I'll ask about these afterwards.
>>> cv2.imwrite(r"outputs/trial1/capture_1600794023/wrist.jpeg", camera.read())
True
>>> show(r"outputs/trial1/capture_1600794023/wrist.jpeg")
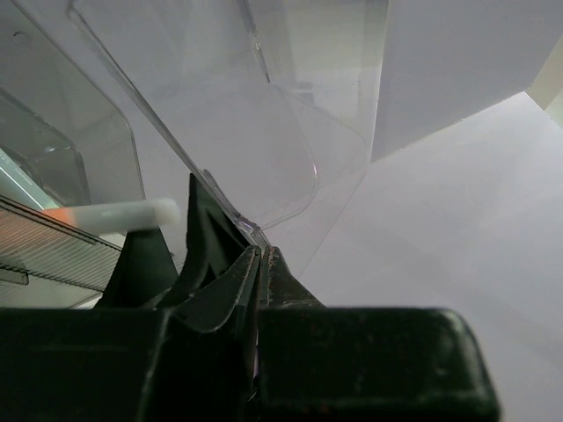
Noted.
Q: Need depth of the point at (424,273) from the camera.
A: 71.3 cm
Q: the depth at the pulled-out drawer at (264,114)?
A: 49.5 cm
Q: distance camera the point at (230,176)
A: 58.0 cm
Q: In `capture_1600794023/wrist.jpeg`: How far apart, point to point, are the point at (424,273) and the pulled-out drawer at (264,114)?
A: 47.2 cm
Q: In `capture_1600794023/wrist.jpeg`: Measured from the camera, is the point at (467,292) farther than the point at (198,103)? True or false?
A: true
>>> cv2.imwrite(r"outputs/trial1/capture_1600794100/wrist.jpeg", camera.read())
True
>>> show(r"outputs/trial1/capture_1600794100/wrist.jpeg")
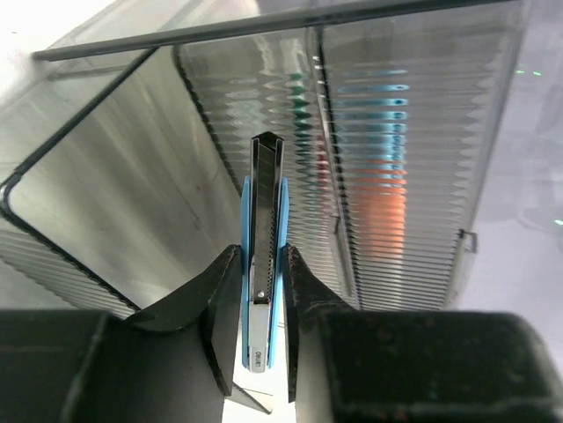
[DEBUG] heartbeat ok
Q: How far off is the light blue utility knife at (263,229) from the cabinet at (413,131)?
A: 6.2 cm
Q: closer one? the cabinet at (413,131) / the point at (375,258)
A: the cabinet at (413,131)
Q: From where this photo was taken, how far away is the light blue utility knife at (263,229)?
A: 12.8 cm
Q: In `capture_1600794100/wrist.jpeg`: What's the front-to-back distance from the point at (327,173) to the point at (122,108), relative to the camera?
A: 3.0 cm
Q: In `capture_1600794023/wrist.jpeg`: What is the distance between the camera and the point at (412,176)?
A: 78.2 cm
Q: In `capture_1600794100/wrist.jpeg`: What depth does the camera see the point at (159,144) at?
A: 19.7 cm
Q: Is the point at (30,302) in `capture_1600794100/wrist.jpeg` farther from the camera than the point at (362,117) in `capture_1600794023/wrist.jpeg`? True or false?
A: false
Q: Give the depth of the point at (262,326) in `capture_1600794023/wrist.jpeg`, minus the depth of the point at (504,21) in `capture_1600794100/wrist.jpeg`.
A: -4.7 cm
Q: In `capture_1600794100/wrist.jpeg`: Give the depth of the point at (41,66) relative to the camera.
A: 13.5 cm
